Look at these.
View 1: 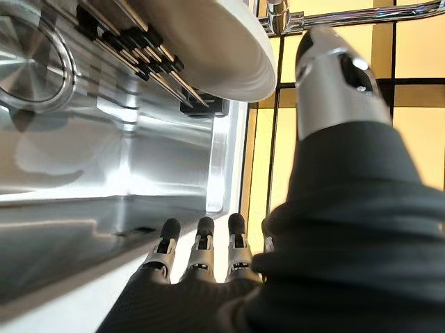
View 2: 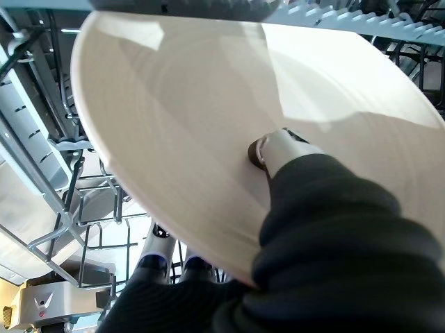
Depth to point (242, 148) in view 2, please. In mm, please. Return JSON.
{"answer_mm": 129}

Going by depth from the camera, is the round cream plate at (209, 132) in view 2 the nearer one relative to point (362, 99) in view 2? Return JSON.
{"answer": true}

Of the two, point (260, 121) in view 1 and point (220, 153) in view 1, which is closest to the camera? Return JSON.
{"answer": "point (220, 153) in view 1"}

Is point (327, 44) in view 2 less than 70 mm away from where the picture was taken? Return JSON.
{"answer": false}

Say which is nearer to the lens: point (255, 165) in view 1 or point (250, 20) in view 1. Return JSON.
{"answer": "point (250, 20) in view 1"}

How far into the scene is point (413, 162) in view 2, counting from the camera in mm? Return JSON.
{"answer_mm": 146}

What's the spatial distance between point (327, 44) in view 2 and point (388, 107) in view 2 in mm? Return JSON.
{"answer_mm": 66}

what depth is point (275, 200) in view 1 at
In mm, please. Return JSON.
{"answer_mm": 419}

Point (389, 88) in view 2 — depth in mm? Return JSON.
{"answer_mm": 158}

